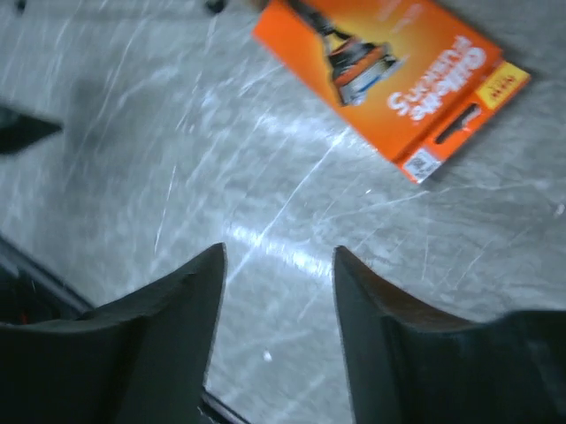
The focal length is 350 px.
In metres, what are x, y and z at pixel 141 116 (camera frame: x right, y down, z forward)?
(-0.175, -0.111, 0.407)

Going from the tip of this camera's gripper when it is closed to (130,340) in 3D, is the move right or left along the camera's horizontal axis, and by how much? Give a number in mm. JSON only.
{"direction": "left", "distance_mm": 24}

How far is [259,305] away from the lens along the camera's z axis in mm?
333

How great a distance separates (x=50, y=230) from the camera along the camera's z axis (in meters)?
0.492

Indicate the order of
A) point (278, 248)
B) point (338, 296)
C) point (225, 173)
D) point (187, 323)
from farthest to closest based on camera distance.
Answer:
point (225, 173), point (278, 248), point (338, 296), point (187, 323)

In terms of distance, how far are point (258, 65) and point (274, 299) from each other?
22.4 centimetres

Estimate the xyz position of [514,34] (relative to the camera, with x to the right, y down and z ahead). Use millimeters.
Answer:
(156, -122, 239)

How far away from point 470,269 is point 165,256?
0.303 m

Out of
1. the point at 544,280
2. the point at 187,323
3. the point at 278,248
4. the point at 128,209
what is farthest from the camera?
the point at 128,209

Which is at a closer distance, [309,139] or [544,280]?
[544,280]

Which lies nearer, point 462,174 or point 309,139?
point 462,174

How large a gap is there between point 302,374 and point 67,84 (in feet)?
1.571

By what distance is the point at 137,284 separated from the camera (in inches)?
16.16

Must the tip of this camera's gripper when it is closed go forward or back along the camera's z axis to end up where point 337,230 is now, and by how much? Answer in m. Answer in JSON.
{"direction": "forward", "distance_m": 0.148}

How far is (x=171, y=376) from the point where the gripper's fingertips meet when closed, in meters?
0.072

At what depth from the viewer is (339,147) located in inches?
11.67

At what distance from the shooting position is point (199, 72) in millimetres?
366

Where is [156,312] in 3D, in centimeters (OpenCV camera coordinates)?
(-3.0, 2.3, 7.8)

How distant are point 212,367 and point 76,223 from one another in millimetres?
274

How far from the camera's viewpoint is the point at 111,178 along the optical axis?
0.431m

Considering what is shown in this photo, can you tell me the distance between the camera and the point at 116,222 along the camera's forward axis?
0.427 metres

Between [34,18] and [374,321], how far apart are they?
0.661 metres

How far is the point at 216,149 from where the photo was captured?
35.6cm

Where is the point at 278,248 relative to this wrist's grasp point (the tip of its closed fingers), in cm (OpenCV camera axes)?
(-0.6, 1.7, 17.5)

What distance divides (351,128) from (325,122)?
24mm

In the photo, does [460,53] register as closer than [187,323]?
No

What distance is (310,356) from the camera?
309mm
